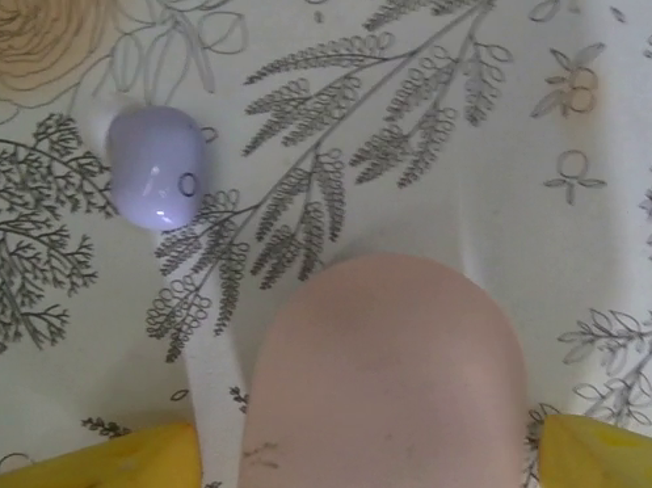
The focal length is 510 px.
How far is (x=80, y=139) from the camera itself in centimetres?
10.1

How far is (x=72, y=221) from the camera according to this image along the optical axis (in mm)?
100

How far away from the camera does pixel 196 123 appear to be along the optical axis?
94 mm

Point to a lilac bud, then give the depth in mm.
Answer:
(156, 169), 86 mm

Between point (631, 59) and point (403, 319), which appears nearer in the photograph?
point (403, 319)

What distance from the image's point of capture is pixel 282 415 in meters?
0.07

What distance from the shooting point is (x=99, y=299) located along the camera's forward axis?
0.325 feet

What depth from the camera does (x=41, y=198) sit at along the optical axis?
10.1cm

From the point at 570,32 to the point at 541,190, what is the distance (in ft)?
0.10

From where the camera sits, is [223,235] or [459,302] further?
[223,235]

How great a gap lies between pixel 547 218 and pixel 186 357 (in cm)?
7.3

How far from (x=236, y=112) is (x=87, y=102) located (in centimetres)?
2.9

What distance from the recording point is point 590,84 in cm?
9.6

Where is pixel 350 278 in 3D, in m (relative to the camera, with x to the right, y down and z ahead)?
(0.004, 0.005, 0.073)

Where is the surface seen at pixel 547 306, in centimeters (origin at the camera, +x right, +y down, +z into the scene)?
(4.2, 1.2, 9.4)

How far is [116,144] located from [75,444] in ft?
0.18

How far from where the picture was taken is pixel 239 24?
101 millimetres

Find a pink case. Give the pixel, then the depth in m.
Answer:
(382, 416), 0.069 m
